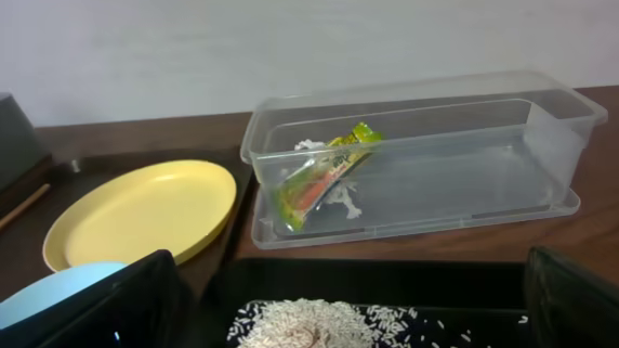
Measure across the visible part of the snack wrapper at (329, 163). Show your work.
True size ≈ 13.1 cm
Edges: (281, 217), (365, 124)
Size in pixels = sqrt((365 - 281)^2 + (217 - 124)^2) = 125 px
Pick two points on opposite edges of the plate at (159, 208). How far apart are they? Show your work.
True size ≈ 18.0 cm
Edges: (57, 219), (229, 208)
Size in pixels = sqrt((229 - 57)^2 + (219 - 208)^2) = 172 px
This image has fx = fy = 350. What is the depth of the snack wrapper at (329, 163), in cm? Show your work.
Depth = focal length * true size / size in pixels = 350 * 13.1 / 125 = 36.7 cm
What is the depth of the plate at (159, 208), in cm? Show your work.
Depth = focal length * true size / size in pixels = 350 * 18.0 / 172 = 36.6 cm
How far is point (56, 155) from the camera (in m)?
0.543
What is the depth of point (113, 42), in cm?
56.6
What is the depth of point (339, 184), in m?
0.350
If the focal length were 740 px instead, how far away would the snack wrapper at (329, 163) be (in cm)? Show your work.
Depth = focal length * true size / size in pixels = 740 * 13.1 / 125 = 77.6 cm
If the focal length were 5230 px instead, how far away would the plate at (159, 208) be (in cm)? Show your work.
Depth = focal length * true size / size in pixels = 5230 * 18.0 / 172 = 547.3 cm
